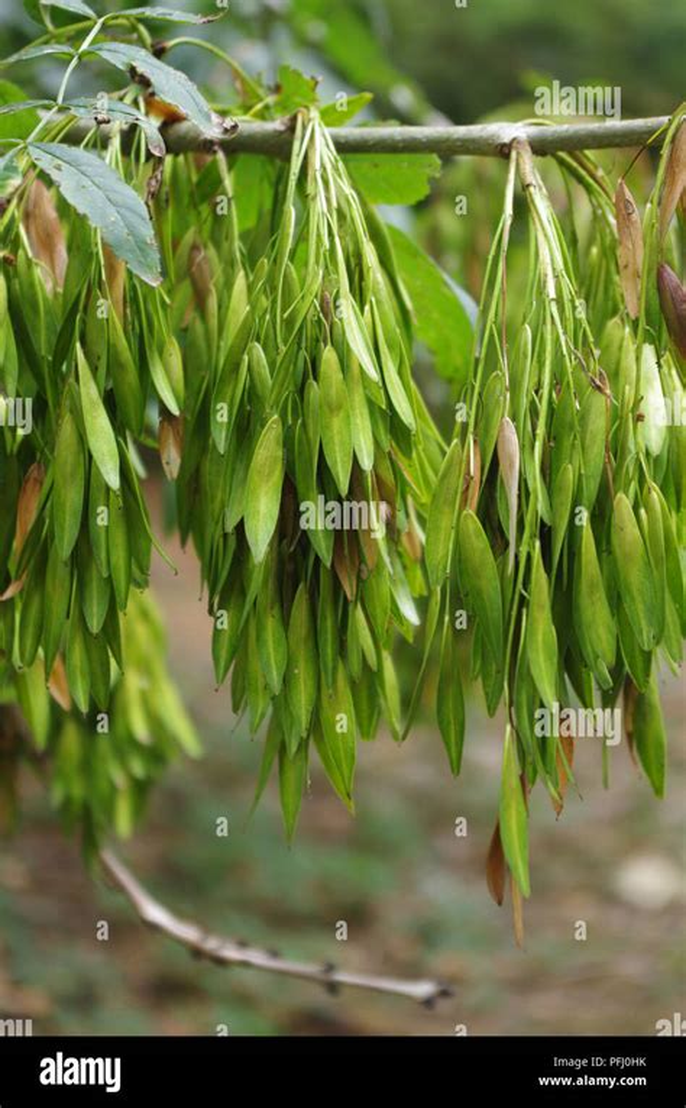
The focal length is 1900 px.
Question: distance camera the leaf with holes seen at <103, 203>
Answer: 44 centimeters.

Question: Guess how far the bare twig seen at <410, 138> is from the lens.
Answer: 50 centimeters.

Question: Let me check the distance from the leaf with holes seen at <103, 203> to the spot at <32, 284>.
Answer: 4 centimeters.

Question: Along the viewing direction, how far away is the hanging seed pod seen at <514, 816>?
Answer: 42 centimeters.

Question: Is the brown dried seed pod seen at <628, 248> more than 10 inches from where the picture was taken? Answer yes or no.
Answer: Yes.

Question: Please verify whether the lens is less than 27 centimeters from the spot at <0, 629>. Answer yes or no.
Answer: No.

